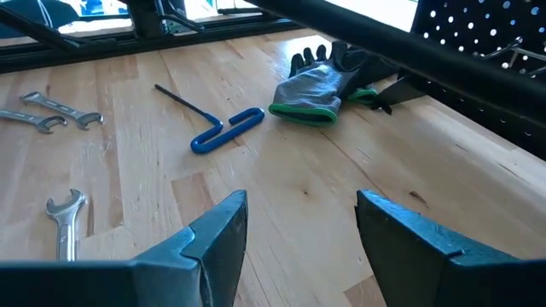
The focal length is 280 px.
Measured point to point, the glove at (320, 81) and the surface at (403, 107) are 123 mm apart.
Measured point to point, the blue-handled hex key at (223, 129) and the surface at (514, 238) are 296 mm apart.
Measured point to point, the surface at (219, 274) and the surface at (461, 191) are 269 mm apart.
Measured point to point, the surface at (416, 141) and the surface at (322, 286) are 210 mm apart.
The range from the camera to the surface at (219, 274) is 71 mm.
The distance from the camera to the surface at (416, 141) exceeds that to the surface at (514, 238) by 95 mm.
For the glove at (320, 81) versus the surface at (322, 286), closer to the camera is the surface at (322, 286).
